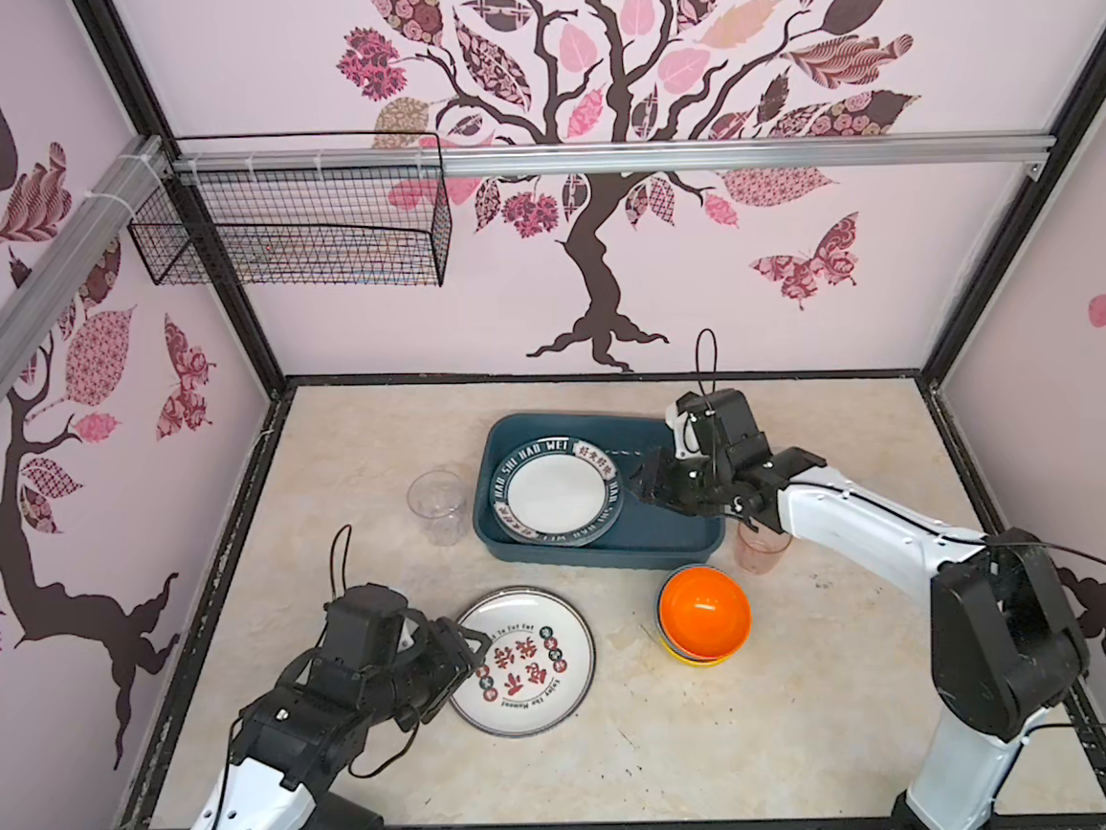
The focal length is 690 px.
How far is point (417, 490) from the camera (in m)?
0.992
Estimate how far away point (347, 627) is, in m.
0.586
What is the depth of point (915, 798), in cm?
65.8
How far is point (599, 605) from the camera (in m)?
0.967
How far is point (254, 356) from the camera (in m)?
1.192
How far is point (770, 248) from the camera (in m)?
1.098
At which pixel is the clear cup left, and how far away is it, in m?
(438, 495), 1.047 m
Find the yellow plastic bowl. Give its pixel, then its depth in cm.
(691, 661), 85.0 cm
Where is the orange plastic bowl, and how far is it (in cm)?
(704, 613), 86.7 cm
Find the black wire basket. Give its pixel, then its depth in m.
(189, 231), 0.996 m
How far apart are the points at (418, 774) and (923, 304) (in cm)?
107.4
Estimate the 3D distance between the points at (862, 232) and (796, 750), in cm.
76.1
